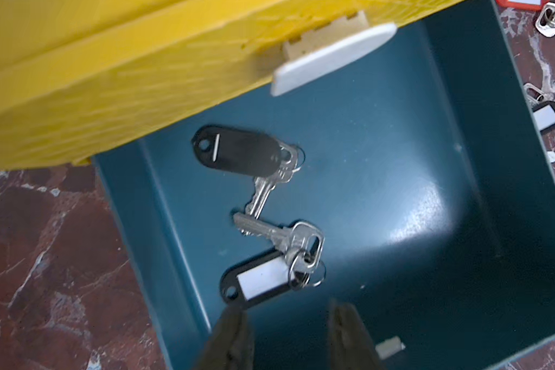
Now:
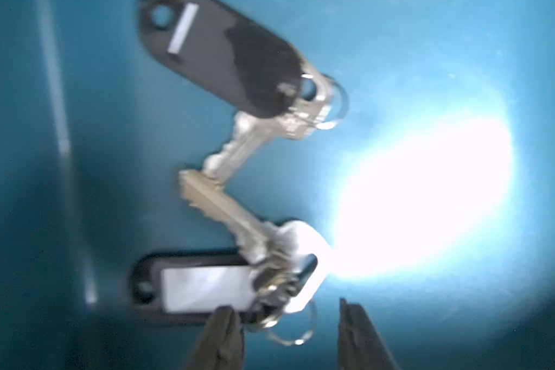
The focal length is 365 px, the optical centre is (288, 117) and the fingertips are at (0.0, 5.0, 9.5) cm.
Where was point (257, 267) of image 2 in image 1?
[286, 253]
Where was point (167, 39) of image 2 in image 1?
[210, 155]
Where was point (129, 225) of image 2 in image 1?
[211, 262]
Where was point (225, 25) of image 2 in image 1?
[237, 138]
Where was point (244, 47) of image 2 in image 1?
[249, 145]
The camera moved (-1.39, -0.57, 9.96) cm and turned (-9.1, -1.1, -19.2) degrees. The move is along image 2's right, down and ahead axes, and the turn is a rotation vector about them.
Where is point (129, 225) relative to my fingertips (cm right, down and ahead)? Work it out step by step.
Match in image 1: (211, 262)
Lens distortion: small, but non-square pixels can throw off triangulation
Depth by eye ≈ 11.5 cm
Right of the camera ≈ -5.0 cm
Down from the camera ≈ 3.2 cm
Offset = (right, down, depth) - fingertips = (-5.0, 3.2, 11.5) - (0.0, 5.0, 9.5) = (-5.0, -1.8, 2.0) cm
If I closed now, would that point be between the fingertips? no
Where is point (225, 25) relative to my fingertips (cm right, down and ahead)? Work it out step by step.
Match in image 1: (237, 138)
Lens distortion: small, but non-square pixels can throw off triangulation
Depth by eye ≈ 10.6 cm
Right of the camera ≈ -1.8 cm
Down from the camera ≈ -2.5 cm
Offset = (right, down, depth) - fingertips = (-1.8, -2.5, 10.6) - (0.0, 5.0, 9.5) = (-1.8, -7.5, 1.1) cm
If I closed now, would that point be between the fingertips? no
